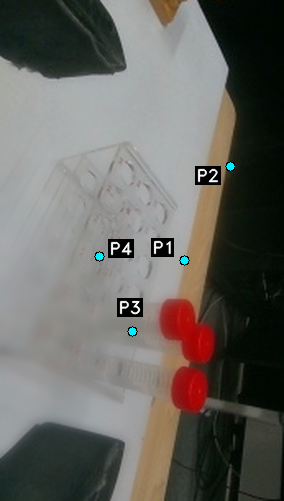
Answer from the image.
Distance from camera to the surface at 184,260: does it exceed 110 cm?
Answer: No
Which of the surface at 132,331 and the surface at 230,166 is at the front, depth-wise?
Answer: The surface at 132,331
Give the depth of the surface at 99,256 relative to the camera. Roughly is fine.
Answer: 22 cm
